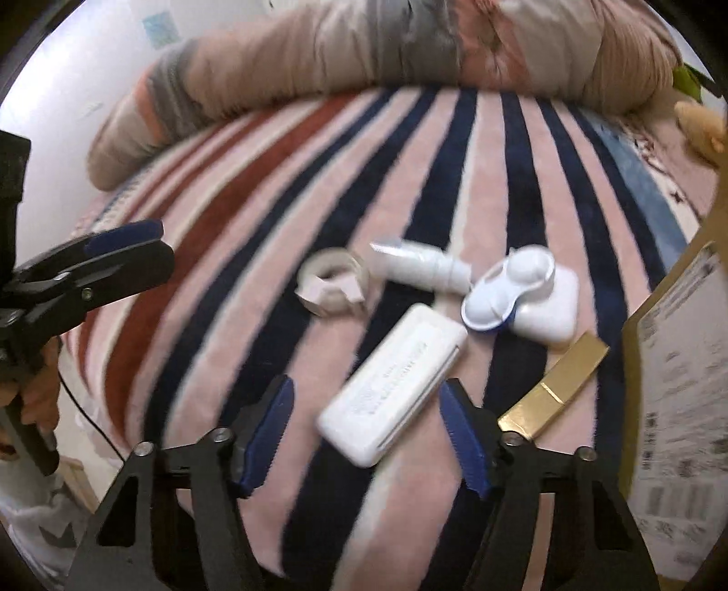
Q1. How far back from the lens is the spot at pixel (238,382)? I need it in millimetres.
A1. Approx. 153 mm

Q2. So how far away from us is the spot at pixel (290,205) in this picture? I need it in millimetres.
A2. Approx. 233 mm

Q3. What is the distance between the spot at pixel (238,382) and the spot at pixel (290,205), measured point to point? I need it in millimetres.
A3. Approx. 159 mm

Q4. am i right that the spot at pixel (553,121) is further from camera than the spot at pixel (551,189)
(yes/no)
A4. Yes

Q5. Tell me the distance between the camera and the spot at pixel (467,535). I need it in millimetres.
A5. Approx. 90 mm

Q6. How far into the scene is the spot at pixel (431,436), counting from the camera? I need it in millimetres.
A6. Approx. 121 mm

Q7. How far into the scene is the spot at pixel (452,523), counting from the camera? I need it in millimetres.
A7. Approx. 95 mm

